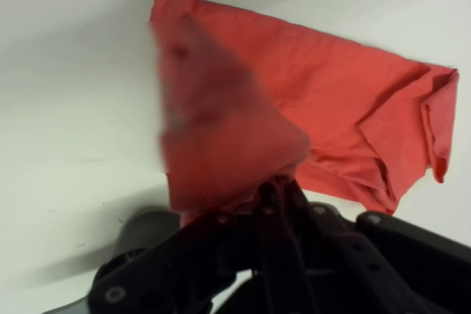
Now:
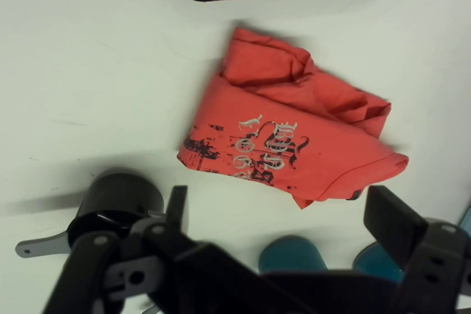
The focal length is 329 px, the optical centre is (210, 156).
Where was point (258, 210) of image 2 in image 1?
hidden
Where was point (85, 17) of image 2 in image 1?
[89, 36]
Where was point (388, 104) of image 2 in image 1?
[453, 71]
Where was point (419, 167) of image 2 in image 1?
out of view
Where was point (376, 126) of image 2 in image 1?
[449, 95]
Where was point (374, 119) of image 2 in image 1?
[445, 89]
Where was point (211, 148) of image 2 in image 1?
hidden
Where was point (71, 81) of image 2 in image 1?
[84, 111]
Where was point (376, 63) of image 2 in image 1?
[424, 25]
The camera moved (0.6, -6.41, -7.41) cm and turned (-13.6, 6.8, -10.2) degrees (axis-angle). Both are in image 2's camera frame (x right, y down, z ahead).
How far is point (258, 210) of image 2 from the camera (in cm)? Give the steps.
Same point in image 1: hidden, so can't triangulate
Depth ≈ 51.5 cm
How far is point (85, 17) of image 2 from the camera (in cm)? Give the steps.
Same point in image 1: (89, 36)
Lens distortion: small
With the camera's turn undone = (89, 36) rotated by (13.6, -6.8, 10.2) degrees = (57, -101)
Shift in y = -101 - 17 = -118 px
Pixels from centre = -101 - 156 = -257 px
Depth = (focal length × move down - pixels from centre × move ahead) / shift = (329 × (-6.41) - (-257) × (-7.41)) / (-118) = (-2108.89 - 1904.37) / (-118) = -4013.26 / (-118) = 34.0 cm
